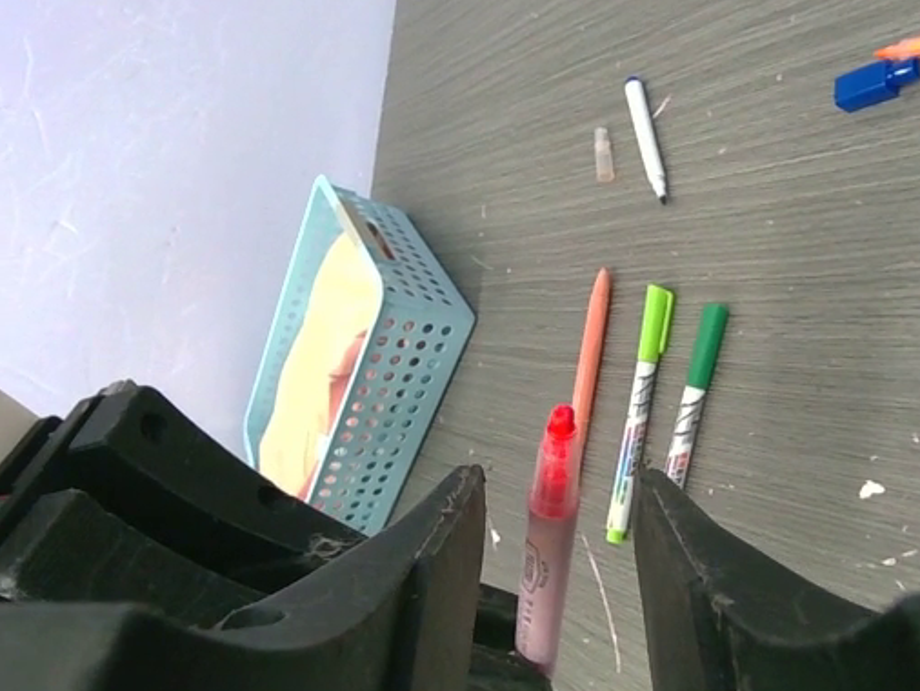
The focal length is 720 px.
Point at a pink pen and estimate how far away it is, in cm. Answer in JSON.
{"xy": [555, 497], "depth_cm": 14.0}
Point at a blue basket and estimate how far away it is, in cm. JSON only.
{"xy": [417, 337], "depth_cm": 52.0}
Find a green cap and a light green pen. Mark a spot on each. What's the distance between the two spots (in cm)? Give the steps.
Green cap: at (704, 357), depth: about 34.8 cm
Light green pen: at (659, 300), depth: about 37.5 cm
Gap in the image plane: about 3.6 cm
Depth gap = 37.5 - 34.8 = 2.7 cm
Straight-line distance = sqrt(gap in the image plane^2 + depth gap^2) = sqrt(3.6^2 + 2.7^2) = 4.5 cm
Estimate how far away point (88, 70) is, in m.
0.636
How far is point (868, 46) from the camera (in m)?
0.301
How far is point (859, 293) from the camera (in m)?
0.295
